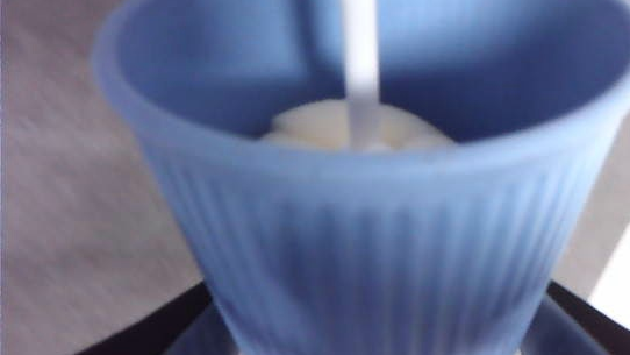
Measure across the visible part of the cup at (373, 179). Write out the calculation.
True size ~ 7.2 cm
Endpoints: (97, 43), (551, 268)
Size in the image = sqrt((551 - 97)**2 + (268 - 43)**2) = 507 px
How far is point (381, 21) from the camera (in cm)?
11.8
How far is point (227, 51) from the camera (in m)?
0.10
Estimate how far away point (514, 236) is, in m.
0.07
